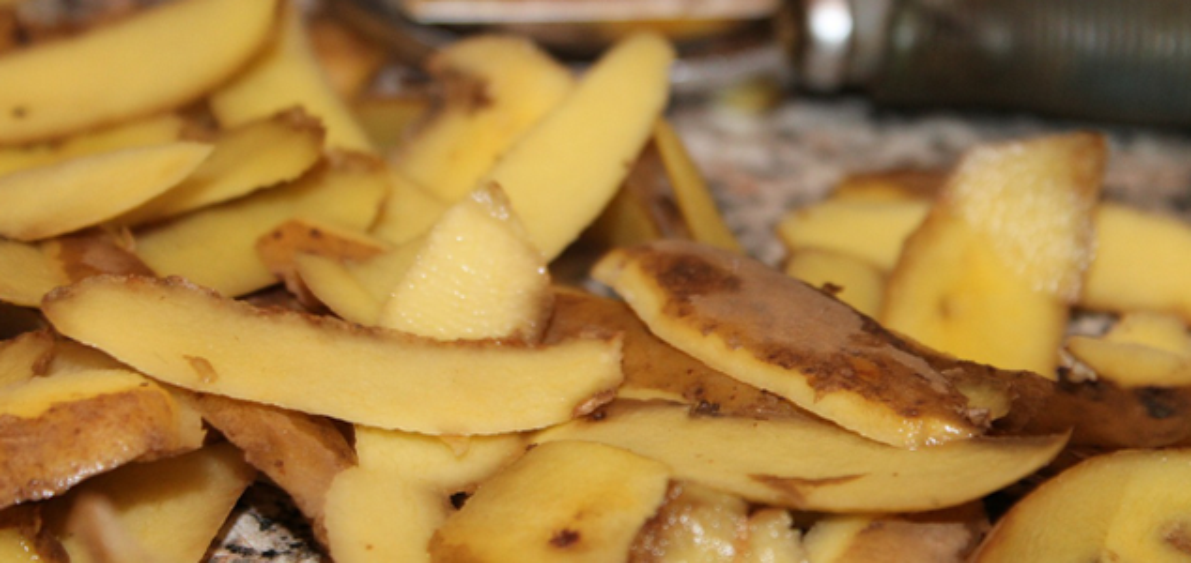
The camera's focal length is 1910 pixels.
Work out how long the potato peel seen at 320,361 is. Give it in inches.
2.8
How far from the camera would you say the potato peel seen at 320,361 is, in inches?
9.3
